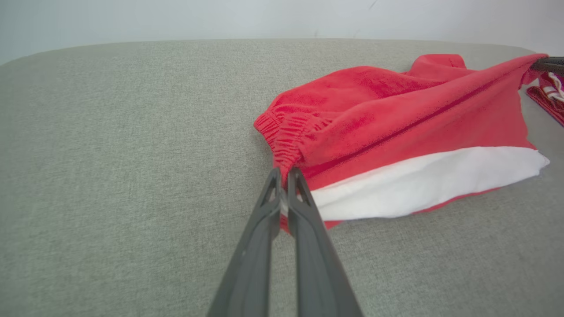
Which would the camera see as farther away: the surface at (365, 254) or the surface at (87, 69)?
The surface at (87, 69).

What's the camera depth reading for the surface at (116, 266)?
About 123 mm.

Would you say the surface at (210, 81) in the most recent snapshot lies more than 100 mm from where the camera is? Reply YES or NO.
YES.

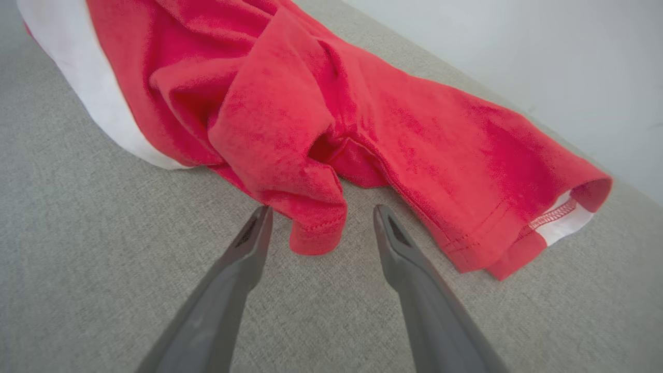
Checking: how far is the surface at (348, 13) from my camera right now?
About 301 mm.

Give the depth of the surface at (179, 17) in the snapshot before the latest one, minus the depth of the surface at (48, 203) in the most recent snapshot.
262 mm.

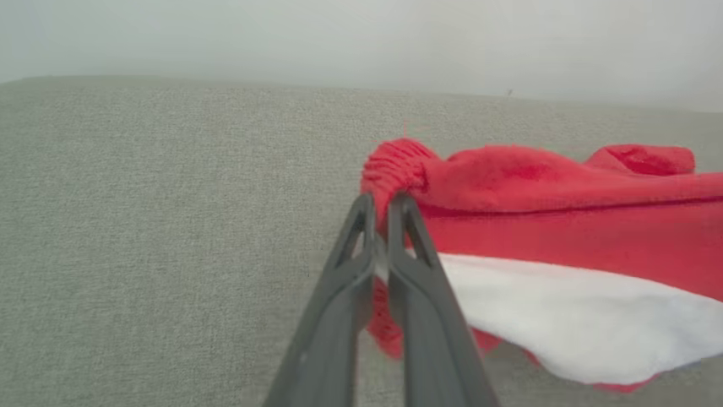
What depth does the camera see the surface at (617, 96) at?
About 649 mm.

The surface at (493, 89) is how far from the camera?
About 603 mm.

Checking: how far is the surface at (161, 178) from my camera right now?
About 274 mm.

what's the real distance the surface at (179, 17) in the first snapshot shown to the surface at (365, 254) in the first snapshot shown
About 479 mm.

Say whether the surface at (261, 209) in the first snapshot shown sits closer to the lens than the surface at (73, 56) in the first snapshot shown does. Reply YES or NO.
YES.

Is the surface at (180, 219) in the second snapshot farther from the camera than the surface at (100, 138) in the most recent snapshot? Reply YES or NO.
NO.

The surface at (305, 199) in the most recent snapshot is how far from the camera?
About 277 mm.

